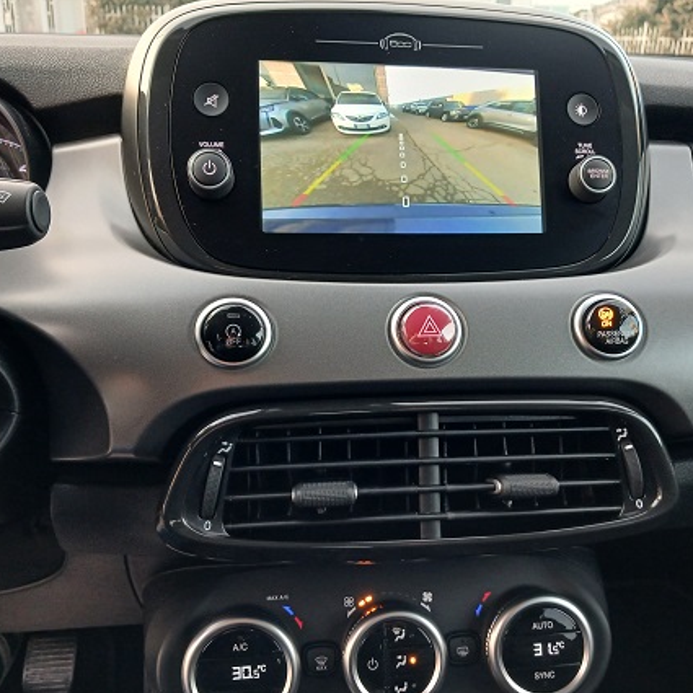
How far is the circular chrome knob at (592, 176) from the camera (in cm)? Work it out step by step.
Endpoints: (567, 179), (617, 179)
Actual size ~ 2.7 cm
Apparent size = 617 - 567 = 50 px
Focal length ~ 760 px
Depth = focal length * actual size / apparent size = 760 * 2.7 / 50 = 41.0 cm
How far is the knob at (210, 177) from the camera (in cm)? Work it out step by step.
Endpoints: (210, 148), (210, 199)
Actual size ~ 2.6 cm
Apparent size = 199 - 148 = 51 px
Depth = focal length * actual size / apparent size = 760 * 2.6 / 51 = 38.7 cm
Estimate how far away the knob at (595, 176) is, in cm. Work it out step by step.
Endpoints: (567, 179), (617, 179)
Actual size ~ 2.7 cm
Apparent size = 617 - 567 = 50 px
Depth = focal length * actual size / apparent size = 760 * 2.7 / 50 = 41.0 cm
